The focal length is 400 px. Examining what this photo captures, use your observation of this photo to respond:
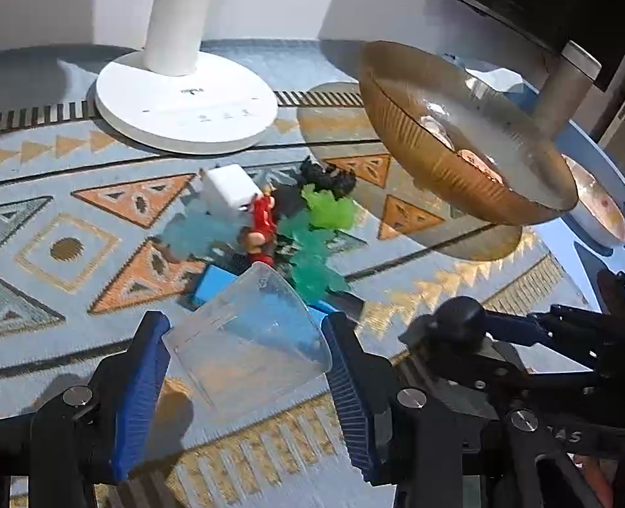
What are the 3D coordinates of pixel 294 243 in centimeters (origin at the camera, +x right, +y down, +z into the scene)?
(-1.0, -0.6, 21.2)

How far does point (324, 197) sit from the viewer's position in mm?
259

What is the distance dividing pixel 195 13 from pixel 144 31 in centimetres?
9.6

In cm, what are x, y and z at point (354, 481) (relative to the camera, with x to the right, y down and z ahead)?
(2.5, 11.2, 17.1)

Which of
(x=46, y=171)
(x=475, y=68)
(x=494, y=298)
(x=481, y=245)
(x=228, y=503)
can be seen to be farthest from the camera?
(x=475, y=68)

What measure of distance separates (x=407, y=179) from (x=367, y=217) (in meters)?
0.085

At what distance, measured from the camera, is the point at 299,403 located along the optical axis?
188 mm

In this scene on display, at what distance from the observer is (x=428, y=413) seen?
77mm

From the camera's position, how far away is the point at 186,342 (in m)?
0.111

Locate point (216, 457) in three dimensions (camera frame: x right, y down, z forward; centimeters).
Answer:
(-3.9, 9.1, 15.6)

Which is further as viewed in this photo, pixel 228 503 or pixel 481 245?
pixel 481 245

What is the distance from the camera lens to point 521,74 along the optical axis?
771mm

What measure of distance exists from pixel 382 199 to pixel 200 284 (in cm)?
18.1

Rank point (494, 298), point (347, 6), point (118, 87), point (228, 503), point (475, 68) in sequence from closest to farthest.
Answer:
point (228, 503)
point (118, 87)
point (494, 298)
point (347, 6)
point (475, 68)

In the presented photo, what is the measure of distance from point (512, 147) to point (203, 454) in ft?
1.552

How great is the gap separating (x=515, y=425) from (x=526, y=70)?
37.76 inches

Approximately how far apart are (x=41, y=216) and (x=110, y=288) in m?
0.067

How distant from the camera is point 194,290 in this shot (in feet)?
0.676

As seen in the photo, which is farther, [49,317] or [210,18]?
[210,18]

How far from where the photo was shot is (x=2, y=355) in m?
0.138

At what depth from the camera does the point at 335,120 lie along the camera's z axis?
38.0 centimetres

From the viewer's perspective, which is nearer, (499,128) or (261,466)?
(261,466)

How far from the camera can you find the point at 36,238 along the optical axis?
18.2 cm
